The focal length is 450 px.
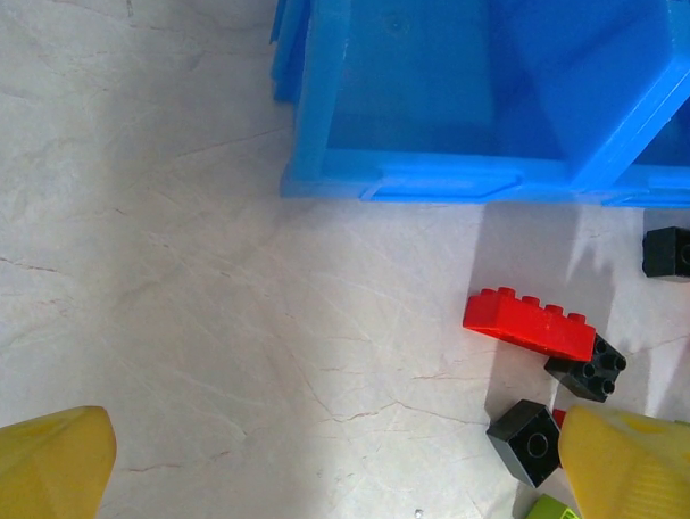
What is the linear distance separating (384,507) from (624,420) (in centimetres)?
18.7

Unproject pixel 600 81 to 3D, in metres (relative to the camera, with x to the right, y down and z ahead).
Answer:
(0.114, -0.079, 0.200)

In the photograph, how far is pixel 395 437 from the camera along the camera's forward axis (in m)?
0.242

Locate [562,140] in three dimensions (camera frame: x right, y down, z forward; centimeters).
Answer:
(10.8, -5.9, 22.3)

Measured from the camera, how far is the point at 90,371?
204mm

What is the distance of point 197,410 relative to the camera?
0.216 meters

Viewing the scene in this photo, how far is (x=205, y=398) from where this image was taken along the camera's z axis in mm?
217

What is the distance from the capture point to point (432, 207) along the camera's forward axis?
264 mm

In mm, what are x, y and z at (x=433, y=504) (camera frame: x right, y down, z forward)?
(49, 135, 244)

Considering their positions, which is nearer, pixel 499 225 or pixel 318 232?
pixel 318 232

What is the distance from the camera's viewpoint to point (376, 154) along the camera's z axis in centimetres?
19.2

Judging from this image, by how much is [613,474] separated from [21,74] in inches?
10.75

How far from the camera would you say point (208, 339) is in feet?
0.724

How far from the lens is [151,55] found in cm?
22.8

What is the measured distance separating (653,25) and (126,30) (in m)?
0.240

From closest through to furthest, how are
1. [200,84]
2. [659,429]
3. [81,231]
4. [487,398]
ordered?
[659,429], [81,231], [200,84], [487,398]

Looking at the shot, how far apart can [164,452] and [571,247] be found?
10.44 inches

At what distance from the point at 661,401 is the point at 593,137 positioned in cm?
19.8

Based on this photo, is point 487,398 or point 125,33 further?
point 487,398

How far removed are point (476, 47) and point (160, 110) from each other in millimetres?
194

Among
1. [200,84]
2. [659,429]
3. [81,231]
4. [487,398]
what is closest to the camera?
[659,429]

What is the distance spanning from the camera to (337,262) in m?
0.244

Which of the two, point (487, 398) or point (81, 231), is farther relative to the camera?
point (487, 398)
